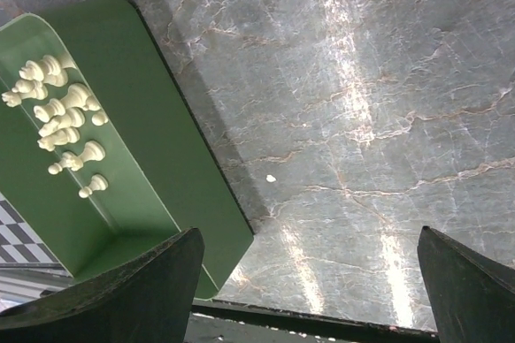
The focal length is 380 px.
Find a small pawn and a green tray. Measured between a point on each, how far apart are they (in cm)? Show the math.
Small pawn: pixel (98, 186), depth ≈ 35.0 cm
Green tray: pixel (165, 195), depth ≈ 24.0 cm
Gap across the image ≈ 10.6 cm
Depth gap = 35.0 - 24.0 = 11.0 cm
Total distance = √(gap across the image² + depth gap²) = √(10.6² + 11.0²) = 15.3 cm
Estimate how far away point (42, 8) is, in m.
0.260
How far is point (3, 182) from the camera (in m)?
0.311
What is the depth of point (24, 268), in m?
0.532
